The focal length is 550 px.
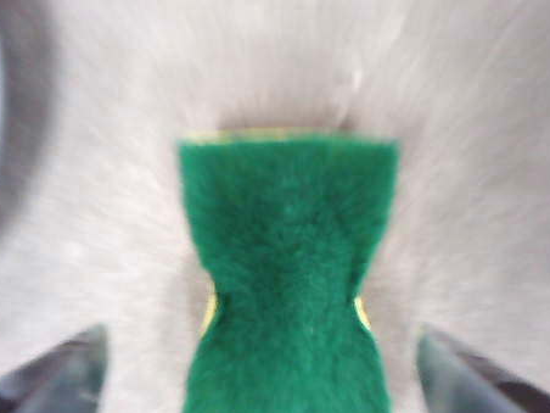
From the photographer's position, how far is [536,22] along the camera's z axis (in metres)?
0.198

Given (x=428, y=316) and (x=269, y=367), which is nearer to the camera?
(x=269, y=367)

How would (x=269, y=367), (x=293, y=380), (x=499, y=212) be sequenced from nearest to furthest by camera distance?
(x=293, y=380) < (x=269, y=367) < (x=499, y=212)

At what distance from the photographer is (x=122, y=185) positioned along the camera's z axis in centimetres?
20.3

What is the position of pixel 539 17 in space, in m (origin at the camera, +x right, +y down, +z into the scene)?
(0.093, -0.066, 0.198)

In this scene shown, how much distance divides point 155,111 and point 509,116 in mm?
127

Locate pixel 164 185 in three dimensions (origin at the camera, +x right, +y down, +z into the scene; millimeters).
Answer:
(-41, -8, 203)

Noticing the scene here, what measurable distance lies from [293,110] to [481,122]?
0.219 feet

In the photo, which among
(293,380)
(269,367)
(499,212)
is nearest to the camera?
(293,380)

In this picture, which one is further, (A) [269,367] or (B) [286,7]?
(B) [286,7]

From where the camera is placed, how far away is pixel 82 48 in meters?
0.205

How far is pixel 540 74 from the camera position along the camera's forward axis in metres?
0.198

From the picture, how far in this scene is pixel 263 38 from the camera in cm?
20.2

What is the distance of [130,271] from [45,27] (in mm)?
95

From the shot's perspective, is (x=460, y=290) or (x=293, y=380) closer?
(x=293, y=380)

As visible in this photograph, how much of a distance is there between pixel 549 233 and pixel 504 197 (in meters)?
0.020

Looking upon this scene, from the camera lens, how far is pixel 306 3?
0.202 m

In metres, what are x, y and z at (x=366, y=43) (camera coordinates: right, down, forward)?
(0.033, -0.058, 0.201)

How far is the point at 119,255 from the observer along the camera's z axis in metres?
0.203

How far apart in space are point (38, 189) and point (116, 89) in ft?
0.156

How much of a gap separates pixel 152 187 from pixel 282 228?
61 millimetres

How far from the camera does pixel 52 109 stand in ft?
0.672

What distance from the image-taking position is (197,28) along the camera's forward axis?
20.3 cm
